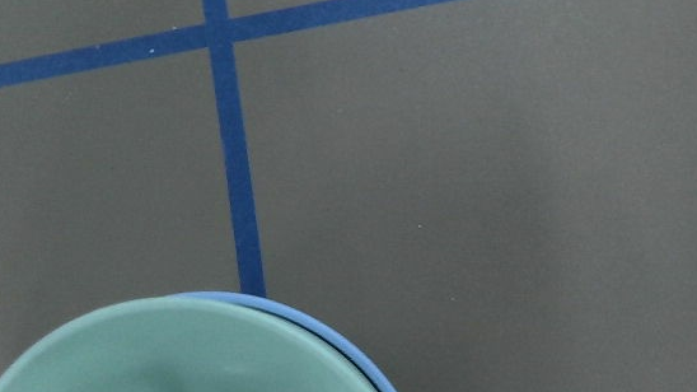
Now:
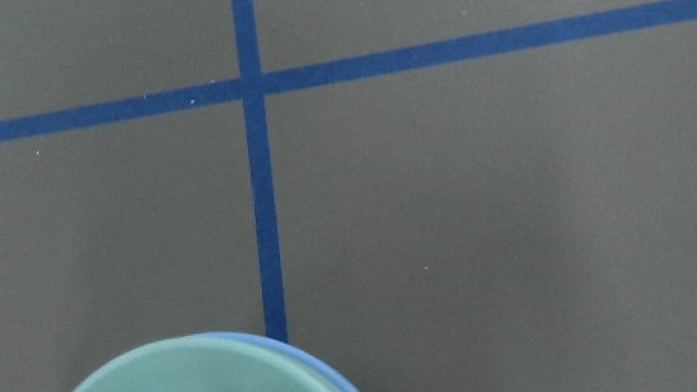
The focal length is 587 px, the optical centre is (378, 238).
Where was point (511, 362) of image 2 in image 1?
[512, 328]
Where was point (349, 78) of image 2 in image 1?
[327, 22]
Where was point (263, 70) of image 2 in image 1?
[231, 15]
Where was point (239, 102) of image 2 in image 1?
[205, 50]
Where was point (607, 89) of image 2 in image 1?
[609, 30]
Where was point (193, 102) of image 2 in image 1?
[153, 51]
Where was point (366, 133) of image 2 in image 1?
[348, 82]
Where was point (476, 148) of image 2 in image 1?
[469, 96]
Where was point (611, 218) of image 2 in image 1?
[616, 169]
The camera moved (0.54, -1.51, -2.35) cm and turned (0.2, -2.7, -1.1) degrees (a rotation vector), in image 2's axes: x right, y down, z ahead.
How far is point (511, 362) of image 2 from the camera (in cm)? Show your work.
In image 1: (512, 328)
Lens distortion: small
With the camera's turn undone = (512, 328) rotated by (-0.2, 2.7, 1.1) degrees = (540, 334)
Parallax in x = 540 - 511 = 29 px
Pixels from centre = 540 - 378 = 162 px
Depth = (focal length · move right - pixels from centre · move ahead) / parallax = (587 · 0.54 - 162 · (-2.35)) / 29 = (316.98 - (-380.7)) / 29 = 697.68 / 29 = 24.1 cm
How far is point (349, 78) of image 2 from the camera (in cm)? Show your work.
In image 1: (327, 22)
Lens distortion: small
With the camera's turn undone = (327, 22) rotated by (-0.2, 2.7, 1.1) degrees = (359, 24)
Parallax in y = 24 - 78 = -54 px
Pixels from centre = 24 - 238 = -214 px
Depth = (focal length · move down - pixels from centre · move ahead) / parallax = (587 · (-1.51) - (-214) · (-2.35)) / (-54) = (-886.37 - 502.9) / (-54) = -1389.27 / (-54) = 25.7 cm
